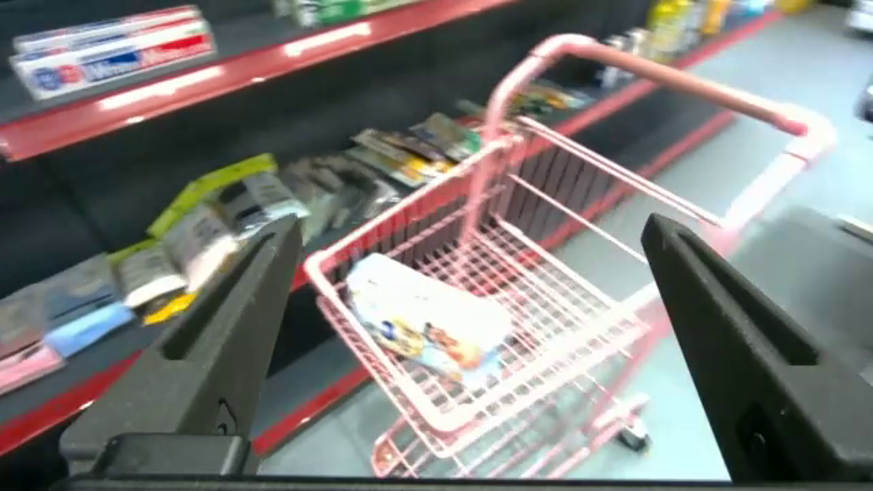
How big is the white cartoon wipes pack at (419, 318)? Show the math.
Physical span: about 21.2 cm
Edge pixels: (348, 289), (497, 350)
Apparent span = sqrt((497 - 348)^2 + (350 - 289)^2) = 161 px
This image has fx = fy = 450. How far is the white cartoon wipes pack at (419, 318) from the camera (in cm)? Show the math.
Depth = focal length * physical span / apparent span = 450 * 21.2 / 161 = 59.3 cm
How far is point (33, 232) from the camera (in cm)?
86.8
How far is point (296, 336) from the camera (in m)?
1.24
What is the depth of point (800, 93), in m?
2.39
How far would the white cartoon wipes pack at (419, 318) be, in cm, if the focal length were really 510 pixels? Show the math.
Depth = focal length * physical span / apparent span = 510 * 21.2 / 161 = 67.2 cm
